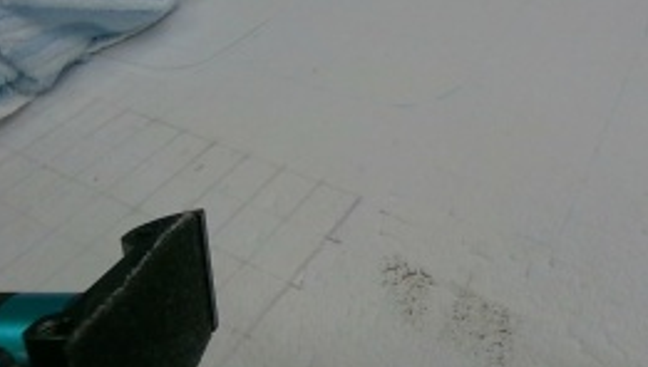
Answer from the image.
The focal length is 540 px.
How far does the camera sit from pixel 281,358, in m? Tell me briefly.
Pixel 281,358 is at a depth of 0.165 m.
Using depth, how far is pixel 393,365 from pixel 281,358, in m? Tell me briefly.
The Euclidean distance from pixel 393,365 to pixel 281,358 measures 0.034 m.
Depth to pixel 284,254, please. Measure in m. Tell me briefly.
Pixel 284,254 lies at roughly 0.197 m from the camera.
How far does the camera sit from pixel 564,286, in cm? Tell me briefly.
From the lens, pixel 564,286 is about 17.1 cm away.
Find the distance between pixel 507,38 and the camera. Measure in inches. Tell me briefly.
Pixel 507,38 has a depth from the camera of 11.6 in.
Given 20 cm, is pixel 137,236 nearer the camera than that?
yes
